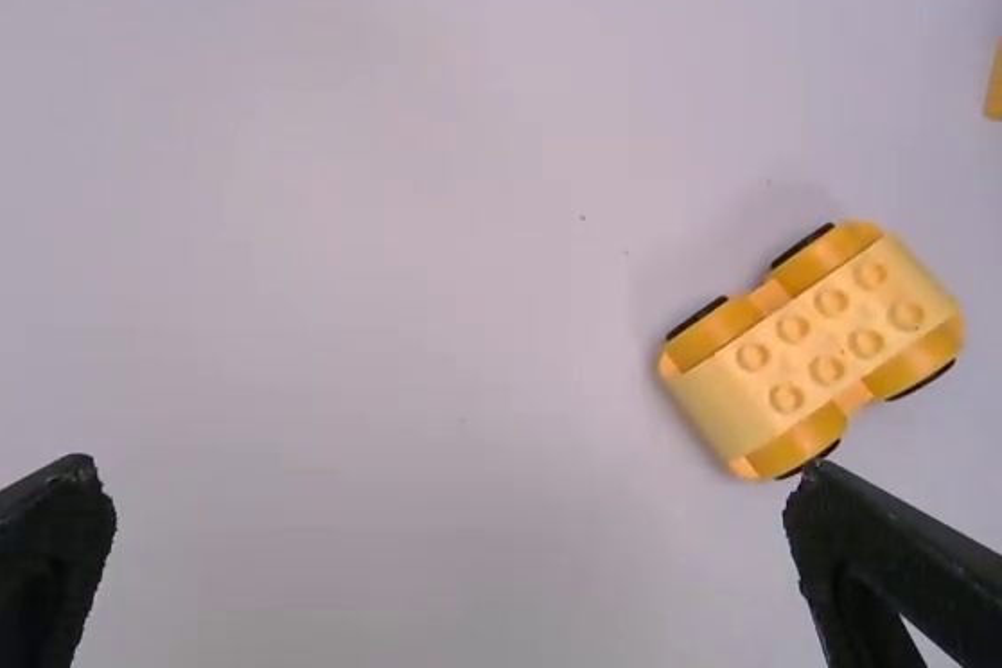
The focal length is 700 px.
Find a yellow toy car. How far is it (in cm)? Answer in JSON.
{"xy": [848, 325], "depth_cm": 22.5}
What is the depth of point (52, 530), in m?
0.08
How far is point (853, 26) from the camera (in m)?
0.29
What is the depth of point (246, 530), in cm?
27.0
